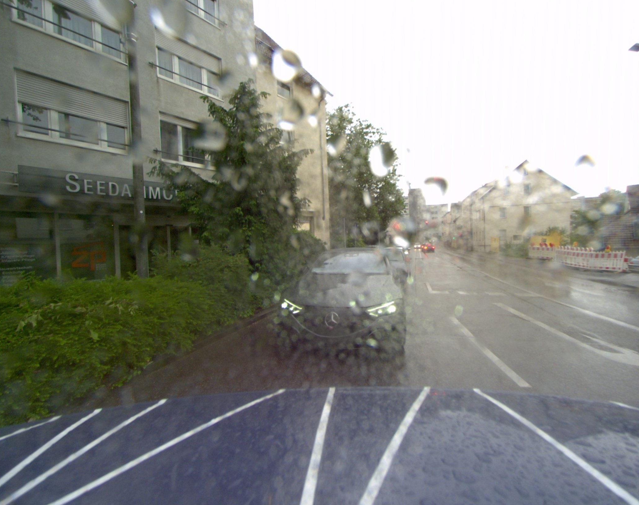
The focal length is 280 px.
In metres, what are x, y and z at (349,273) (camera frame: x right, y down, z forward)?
(0.80, 0.52, 7.18)

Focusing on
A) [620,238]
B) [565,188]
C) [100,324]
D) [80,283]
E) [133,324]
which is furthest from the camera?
[565,188]

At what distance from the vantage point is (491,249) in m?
36.0

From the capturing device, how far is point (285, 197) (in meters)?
7.45

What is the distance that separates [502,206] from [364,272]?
3780 centimetres

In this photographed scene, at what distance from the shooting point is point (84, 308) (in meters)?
3.65

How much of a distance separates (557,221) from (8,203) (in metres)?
45.6

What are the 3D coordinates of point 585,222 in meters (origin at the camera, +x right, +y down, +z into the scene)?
(67.81, -7.54, 67.54)

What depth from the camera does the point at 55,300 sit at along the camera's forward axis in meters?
3.17

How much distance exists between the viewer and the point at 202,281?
17.5ft

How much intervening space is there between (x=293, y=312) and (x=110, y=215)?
9302 millimetres

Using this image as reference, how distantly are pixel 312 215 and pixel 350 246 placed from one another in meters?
4.80

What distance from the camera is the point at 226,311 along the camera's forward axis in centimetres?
535

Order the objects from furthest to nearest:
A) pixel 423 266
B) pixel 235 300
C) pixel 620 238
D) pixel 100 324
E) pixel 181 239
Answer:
pixel 620 238 → pixel 423 266 → pixel 181 239 → pixel 235 300 → pixel 100 324

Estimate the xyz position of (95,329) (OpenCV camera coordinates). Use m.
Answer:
(-2.43, 0.84, 3.22)

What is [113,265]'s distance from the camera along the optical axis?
34.2 ft

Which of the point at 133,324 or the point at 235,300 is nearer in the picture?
the point at 133,324

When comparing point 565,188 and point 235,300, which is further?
point 565,188

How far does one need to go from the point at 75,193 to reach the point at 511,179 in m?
42.2

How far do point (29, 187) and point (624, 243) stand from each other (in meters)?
38.0

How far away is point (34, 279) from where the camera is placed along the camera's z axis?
29.7ft

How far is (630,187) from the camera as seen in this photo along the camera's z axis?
117 feet

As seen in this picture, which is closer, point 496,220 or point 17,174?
point 17,174
